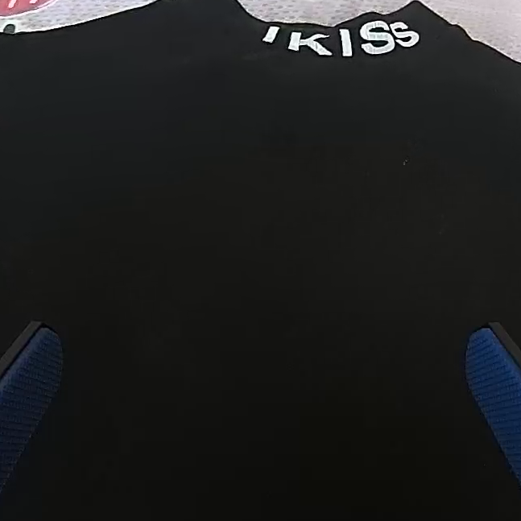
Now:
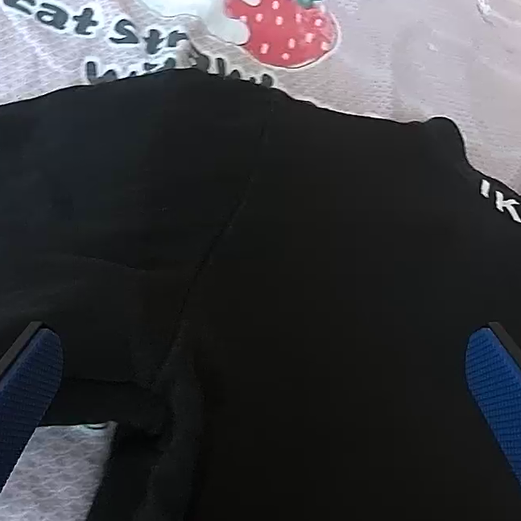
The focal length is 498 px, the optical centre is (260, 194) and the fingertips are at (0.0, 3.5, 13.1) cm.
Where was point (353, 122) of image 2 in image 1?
[79, 29]
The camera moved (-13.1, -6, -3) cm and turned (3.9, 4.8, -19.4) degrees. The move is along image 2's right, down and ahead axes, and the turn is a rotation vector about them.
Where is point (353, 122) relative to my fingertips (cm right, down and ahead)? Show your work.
Same point in image 1: (79, 29)
Lens distortion: large, but it has little effect on this depth
With the camera's turn undone = (79, 29) rotated by (-3.9, -4.8, 19.4) degrees = (97, 4)
Shift in x = 97 - 353 = -256 px
Pixels from centre = 97 - 260 = -163 px
Depth = (focal length * move right - pixels from centre * move ahead) / shift = (498 * (-13.1) - (-163) * (-3)) / (-256) = (-6523.8 - 489) / (-256) = -7012.8 / (-256) = 27.4 cm
Right of the camera = (x - centre x) * depth / focal length = (353 - 260) * 27.4 / 498 = 5.1 cm
Down from the camera = (y - centre y) * depth / focal length = (122 - 194) * 27.4 / 498 = -4.0 cm
Offset = (right, down, depth) - fingertips = (5.1, -4.0, 27.4) - (0.0, 3.5, 13.1) = (5.1, -7.5, 14.3) cm
Between the fingers? no
